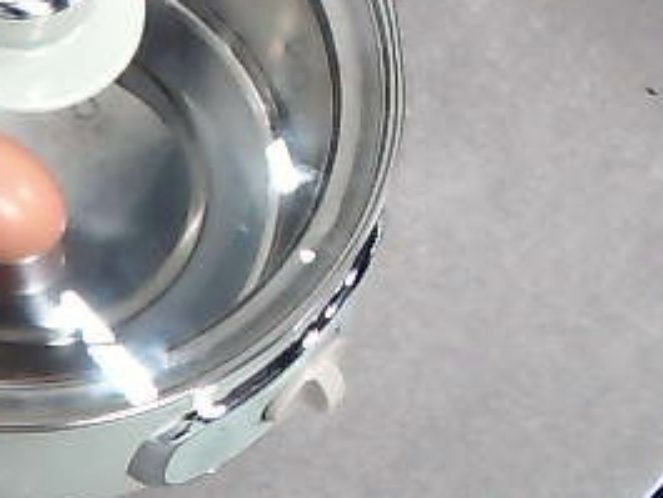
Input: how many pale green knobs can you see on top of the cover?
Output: there's one pale green knob in view.
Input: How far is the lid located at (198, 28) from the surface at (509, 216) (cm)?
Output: 16.6 centimetres
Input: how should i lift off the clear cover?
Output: by its knob, gently and straight up
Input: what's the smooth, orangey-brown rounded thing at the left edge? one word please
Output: egg
